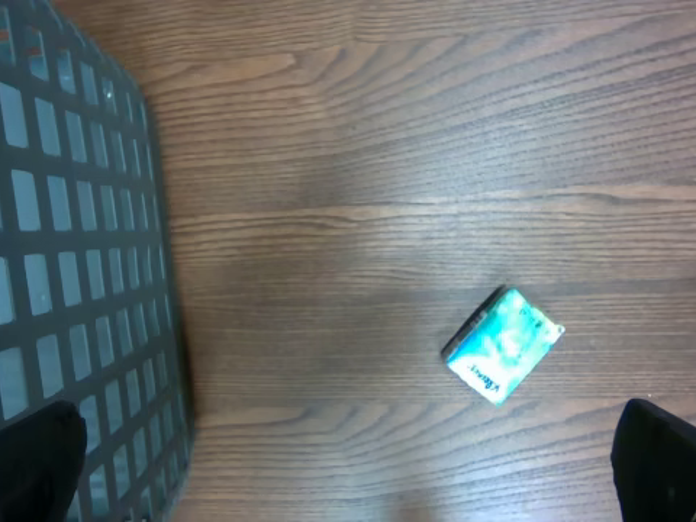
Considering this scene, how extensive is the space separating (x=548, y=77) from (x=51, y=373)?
1.192ft

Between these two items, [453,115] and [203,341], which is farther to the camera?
[203,341]

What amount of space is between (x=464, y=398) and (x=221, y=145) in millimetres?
278

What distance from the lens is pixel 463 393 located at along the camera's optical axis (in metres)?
0.372

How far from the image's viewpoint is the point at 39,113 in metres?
0.204

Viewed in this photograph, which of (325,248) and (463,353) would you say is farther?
(325,248)

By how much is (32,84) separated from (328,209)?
0.212 m

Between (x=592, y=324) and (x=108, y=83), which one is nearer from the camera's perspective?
(x=108, y=83)

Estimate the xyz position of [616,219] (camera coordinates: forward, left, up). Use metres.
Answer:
(0.354, -0.200, 0.031)

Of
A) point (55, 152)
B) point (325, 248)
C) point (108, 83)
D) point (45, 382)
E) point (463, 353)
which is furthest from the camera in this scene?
point (325, 248)

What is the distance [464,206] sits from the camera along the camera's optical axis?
36.2cm

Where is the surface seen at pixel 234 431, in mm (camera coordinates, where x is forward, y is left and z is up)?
(391, 96, -143)

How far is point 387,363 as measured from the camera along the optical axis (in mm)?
376

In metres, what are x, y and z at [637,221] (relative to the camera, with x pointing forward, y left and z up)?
(0.353, -0.214, 0.030)

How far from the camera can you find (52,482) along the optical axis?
76 millimetres

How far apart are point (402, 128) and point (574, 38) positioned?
140 millimetres

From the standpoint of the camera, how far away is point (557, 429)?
36.9cm

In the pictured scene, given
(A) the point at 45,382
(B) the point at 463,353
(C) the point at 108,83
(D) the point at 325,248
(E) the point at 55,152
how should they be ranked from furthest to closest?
(D) the point at 325,248 → (B) the point at 463,353 → (C) the point at 108,83 → (E) the point at 55,152 → (A) the point at 45,382

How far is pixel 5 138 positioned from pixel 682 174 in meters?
0.414

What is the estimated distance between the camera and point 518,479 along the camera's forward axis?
37.4cm

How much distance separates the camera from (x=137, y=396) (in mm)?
269

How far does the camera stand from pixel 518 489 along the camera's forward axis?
37.5cm

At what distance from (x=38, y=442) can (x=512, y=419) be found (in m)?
0.361
